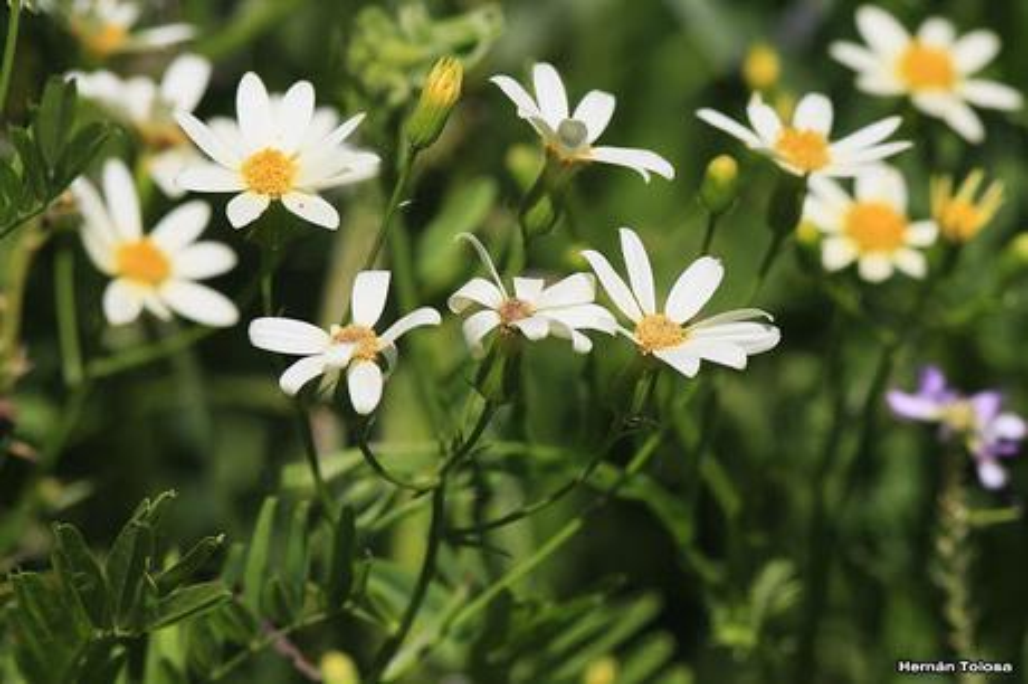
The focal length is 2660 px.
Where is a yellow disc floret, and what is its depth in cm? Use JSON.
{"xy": [874, 226], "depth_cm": 42.7}
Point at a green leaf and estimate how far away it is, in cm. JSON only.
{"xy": [260, 553], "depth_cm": 36.1}
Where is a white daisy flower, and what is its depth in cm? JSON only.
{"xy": [810, 137], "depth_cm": 37.4}
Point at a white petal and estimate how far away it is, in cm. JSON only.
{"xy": [635, 162], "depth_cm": 35.0}
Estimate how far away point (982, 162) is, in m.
0.517
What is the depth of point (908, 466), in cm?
48.6
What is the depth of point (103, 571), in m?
0.327
